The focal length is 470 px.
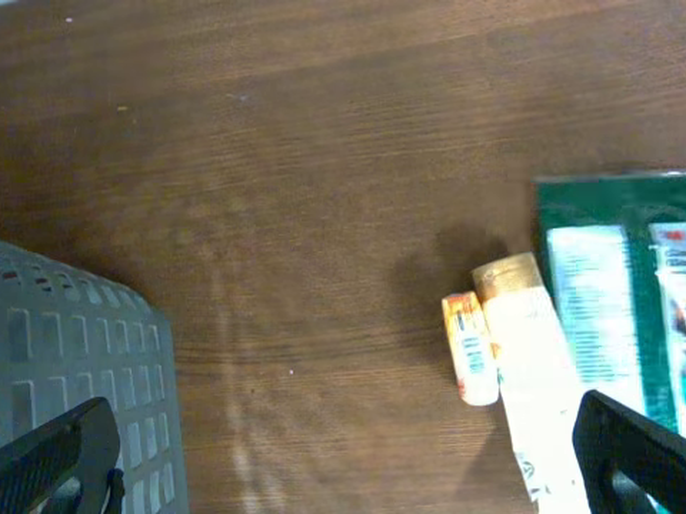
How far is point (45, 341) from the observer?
0.787ft

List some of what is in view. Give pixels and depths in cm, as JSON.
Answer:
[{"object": "grey perforated basket", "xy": [19, 343], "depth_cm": 22.2}]

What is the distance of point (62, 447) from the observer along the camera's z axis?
0.256ft

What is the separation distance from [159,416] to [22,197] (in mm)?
281

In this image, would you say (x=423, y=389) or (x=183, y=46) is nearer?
(x=423, y=389)

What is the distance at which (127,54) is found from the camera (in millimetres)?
472

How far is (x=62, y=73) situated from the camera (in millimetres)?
483

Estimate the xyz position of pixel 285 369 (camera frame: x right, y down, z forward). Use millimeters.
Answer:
(-48, 94, 389)

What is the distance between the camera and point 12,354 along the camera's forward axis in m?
0.217

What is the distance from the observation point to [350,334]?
1.261ft

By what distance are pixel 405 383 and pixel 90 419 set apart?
1.010ft

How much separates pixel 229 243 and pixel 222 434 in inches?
6.46

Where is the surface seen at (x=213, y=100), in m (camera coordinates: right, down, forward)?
(-0.124, -0.150, 0.445)

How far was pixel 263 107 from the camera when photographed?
0.434 meters

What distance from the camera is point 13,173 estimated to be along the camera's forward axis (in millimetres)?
473

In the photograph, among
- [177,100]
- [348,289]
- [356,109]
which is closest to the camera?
[348,289]

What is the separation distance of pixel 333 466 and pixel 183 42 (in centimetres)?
42.1

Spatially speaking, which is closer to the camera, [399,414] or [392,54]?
[399,414]
